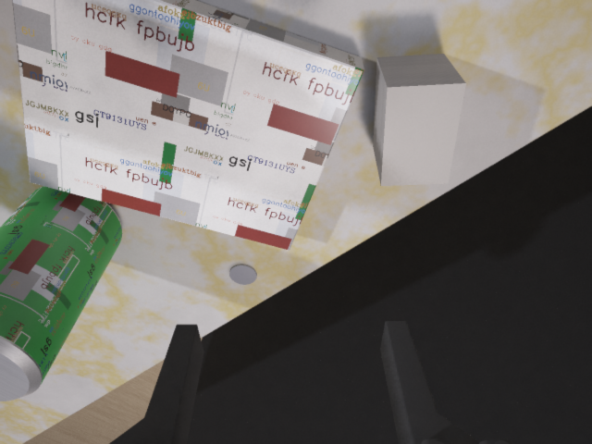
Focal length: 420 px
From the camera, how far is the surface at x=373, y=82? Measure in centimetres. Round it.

23 cm.

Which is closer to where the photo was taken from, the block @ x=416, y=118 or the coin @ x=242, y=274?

The block.

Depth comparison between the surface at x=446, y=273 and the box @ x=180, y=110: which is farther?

The surface at x=446, y=273.

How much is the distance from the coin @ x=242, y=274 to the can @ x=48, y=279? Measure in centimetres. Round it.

14 cm.

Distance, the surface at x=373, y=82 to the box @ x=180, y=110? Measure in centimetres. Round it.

11 cm.

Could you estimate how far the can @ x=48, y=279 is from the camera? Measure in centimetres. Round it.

23 cm.

